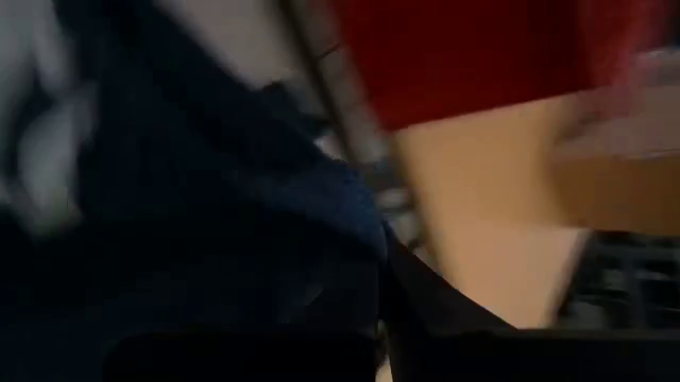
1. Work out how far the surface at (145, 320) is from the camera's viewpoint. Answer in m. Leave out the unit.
0.194
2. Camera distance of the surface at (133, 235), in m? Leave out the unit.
0.218
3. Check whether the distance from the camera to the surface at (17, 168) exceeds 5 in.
Yep.
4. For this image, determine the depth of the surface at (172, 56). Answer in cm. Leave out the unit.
24.2
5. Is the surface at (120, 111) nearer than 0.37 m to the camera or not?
Yep.
